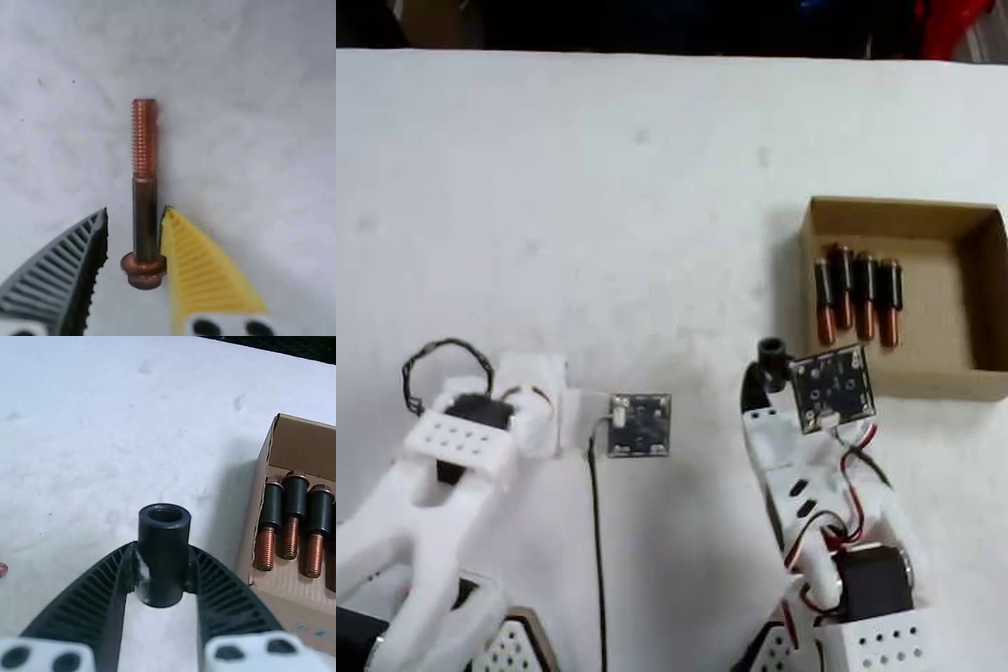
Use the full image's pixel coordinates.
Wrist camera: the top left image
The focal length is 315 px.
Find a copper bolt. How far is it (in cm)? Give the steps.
Location: (144, 189)
Edge pixels: (143, 99), (143, 288)
Size in the image = 288 − 99 = 189 px
Actual size ≈ 7.5 cm
Distance = focal length × actual size ÷ size in the image = 315 × 7.5 ÷ 189 = 12.5 cm
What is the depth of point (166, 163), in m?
0.125
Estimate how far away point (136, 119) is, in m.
0.120
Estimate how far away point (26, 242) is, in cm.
17.9
